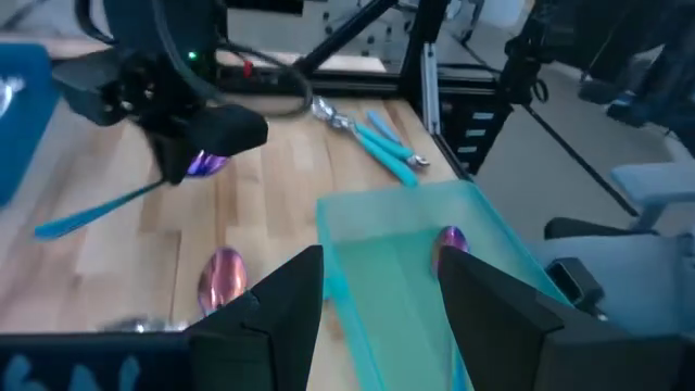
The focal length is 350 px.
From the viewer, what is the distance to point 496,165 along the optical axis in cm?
209.4

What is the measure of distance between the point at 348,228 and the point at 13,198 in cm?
34.8

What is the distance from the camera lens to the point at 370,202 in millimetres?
363

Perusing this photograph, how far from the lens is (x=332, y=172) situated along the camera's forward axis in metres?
0.471

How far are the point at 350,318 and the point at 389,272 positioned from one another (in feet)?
0.325

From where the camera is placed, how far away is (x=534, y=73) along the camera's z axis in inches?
27.43

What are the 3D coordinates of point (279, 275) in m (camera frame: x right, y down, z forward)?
(-0.017, 0.018, 0.083)

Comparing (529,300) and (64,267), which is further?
(64,267)

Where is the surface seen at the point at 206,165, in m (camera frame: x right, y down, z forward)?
(-0.160, -0.037, 0.389)

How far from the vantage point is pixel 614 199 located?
2048mm

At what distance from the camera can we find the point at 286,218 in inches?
15.77

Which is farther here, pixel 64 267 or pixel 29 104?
pixel 29 104

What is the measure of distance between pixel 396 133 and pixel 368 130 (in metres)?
0.056

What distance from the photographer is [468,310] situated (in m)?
0.085

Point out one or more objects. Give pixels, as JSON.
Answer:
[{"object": "long thin handle", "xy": [87, 215]}]

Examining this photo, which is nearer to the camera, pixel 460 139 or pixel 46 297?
pixel 46 297

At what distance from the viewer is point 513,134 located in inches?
94.52

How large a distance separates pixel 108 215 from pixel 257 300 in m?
0.376
